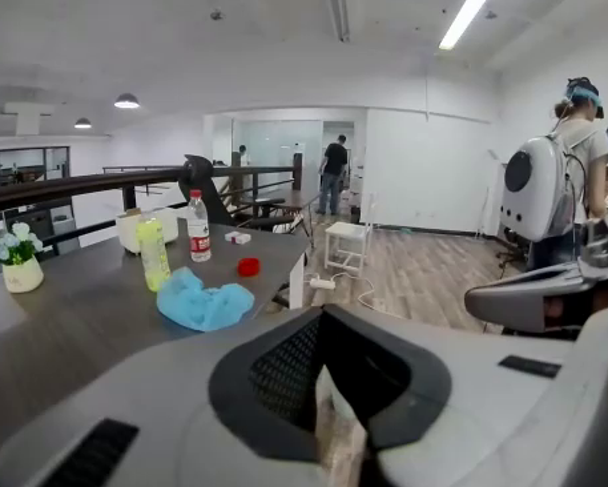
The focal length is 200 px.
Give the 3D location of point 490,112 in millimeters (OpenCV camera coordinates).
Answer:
(3179, -2105, 2139)

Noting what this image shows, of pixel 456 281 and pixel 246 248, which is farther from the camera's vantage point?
pixel 456 281

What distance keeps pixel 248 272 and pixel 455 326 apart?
61.04 inches

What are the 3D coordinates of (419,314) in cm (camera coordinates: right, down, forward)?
(88.4, 58.3, 142.7)

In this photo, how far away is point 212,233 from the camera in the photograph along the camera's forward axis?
2.831 ft

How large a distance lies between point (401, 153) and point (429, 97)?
1056 mm

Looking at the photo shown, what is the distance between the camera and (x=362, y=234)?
1.88 meters

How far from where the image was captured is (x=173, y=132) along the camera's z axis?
3.56 m

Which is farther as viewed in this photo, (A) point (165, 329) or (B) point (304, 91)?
(B) point (304, 91)

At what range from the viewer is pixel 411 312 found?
1458mm

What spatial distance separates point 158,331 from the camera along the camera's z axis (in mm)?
341

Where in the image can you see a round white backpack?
[528,189]

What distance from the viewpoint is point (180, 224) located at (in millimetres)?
947

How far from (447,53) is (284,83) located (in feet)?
9.30

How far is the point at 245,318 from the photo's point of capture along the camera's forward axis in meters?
0.41

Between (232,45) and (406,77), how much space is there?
10.558ft

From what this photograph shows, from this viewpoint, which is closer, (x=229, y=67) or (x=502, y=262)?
(x=502, y=262)

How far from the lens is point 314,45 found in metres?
2.36
